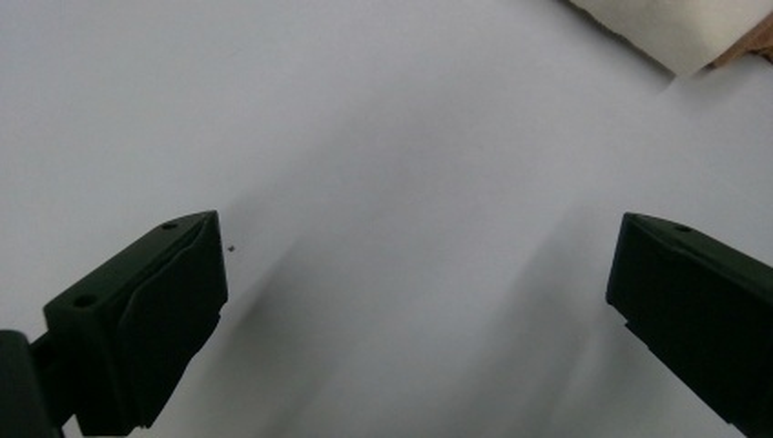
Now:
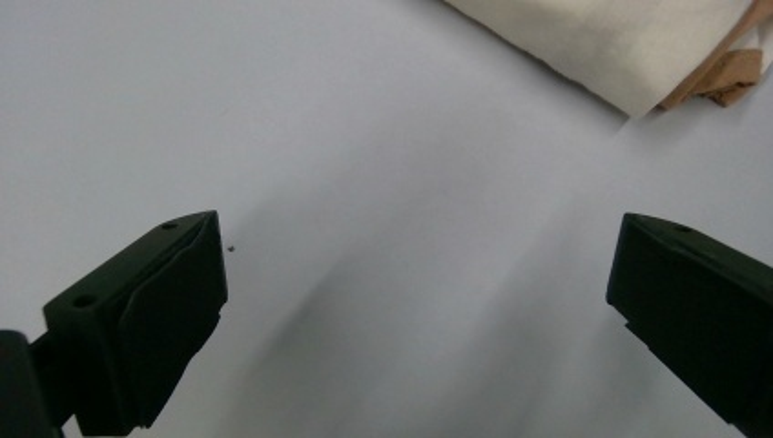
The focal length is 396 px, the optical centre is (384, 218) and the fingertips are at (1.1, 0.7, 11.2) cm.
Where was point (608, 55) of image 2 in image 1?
[661, 6]
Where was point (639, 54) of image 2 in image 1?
[696, 7]
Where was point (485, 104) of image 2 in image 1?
[523, 55]
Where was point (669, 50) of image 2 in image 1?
[731, 3]
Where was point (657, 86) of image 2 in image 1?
[711, 43]
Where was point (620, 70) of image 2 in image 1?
[673, 23]
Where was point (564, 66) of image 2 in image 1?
[609, 18]
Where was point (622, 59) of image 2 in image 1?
[677, 11]
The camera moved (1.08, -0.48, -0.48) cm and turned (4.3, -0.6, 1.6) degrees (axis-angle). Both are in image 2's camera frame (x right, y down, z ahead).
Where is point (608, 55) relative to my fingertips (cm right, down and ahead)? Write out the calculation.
Same point in image 1: (661, 6)
Lens distortion: small
With the camera's turn undone = (661, 6) rotated by (-4.3, 0.6, -1.6) degrees = (651, 34)
Disparity in x = 651 − 608 = 43 px
Pixels from centre = 651 − 384 = 267 px
Depth = (focal length × move right − pixels from centre × move ahead) ÷ disparity = (396 × 1.08 − 267 × (-0.48)) ÷ 43 = (427.68 − (-128.16)) ÷ 43 = 555.84 ÷ 43 = 12.9 cm
Right of the camera = (x − centre x) × depth ÷ focal length = (608 − 384) × 12.9 ÷ 396 = 7.3 cm
Down from the camera = (y − centre y) × depth ÷ focal length = (55 − 218) × 12.9 ÷ 396 = -5.3 cm
Offset = (right, down, depth) − fingertips = (7.3, -5.3, 12.9) − (1.1, 0.7, 11.2) = (6.2, -6.0, 1.7) cm
Between the fingers? no
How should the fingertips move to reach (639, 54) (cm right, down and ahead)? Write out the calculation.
Same point in image 1: (696, 7)
Lens distortion: small
With the camera's turn undone = (696, 7) rotated by (-4.3, 0.6, -1.6) degrees = (686, 34)
Disparity in x = 686 − 639 = 47 px
Pixels from centre = 686 − 384 = 302 px
Depth = (focal length × move right − pixels from centre × move ahead) ÷ disparity = (396 × 1.08 − 302 × (-0.48)) ÷ 47 = (427.68 − (-144.96)) ÷ 47 = 572.64 ÷ 47 = 12.2 cm
Right of the camera = (x − centre x) × depth ÷ focal length = (639 − 384) × 12.2 ÷ 396 = 7.9 cm
Down from the camera = (y − centre y) × depth ÷ focal length = (54 − 218) × 12.2 ÷ 396 = -5.1 cm
Offset = (right, down, depth) − fingertips = (7.9, -5.1, 12.2) − (1.1, 0.7, 11.2) = (6.8, -5.8, 1.0) cm
Between the fingers? no
